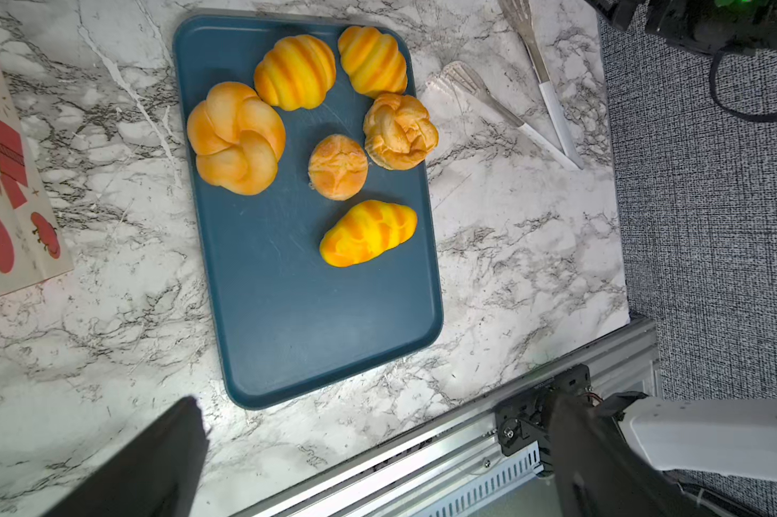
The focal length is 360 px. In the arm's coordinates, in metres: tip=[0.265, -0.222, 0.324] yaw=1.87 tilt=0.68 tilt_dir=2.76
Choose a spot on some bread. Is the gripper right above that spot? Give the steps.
Bread: at (237, 138)
Going straight down, the gripper lands at: (235, 276)
Offset right in the picture ≈ -0.003 m
Offset up in the picture ≈ 0.126 m
Picture right, in the arm's axes = (cos(yaw), sin(yaw)) = (cos(1.87), sin(1.87)) = (-0.295, 0.956)
Picture up, in the arm's axes = (-sin(yaw), cos(yaw)) = (-0.956, -0.295)
Move = offset right × picture right + offset up × picture up = -0.003 × (-0.295, 0.956) + 0.126 × (-0.956, -0.295) = (-0.120, -0.040) m
Target = tip + move = (0.265, -0.222) + (-0.120, -0.040) = (0.145, -0.262) m
Length of the move = √((-0.120)² + (-0.040)²) = 0.126 m
Lined up (within 0.02 m)? 0.126 ≥ 0.02, so no
